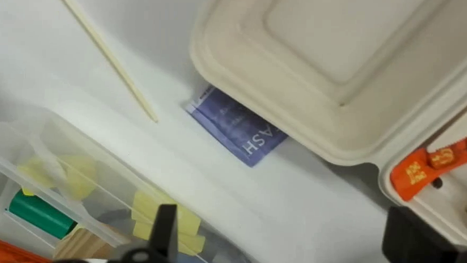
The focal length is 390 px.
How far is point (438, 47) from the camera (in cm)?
25.3
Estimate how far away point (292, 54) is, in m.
0.28
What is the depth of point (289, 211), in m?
0.35
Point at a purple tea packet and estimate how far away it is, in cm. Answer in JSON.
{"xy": [249, 136], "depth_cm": 32.0}
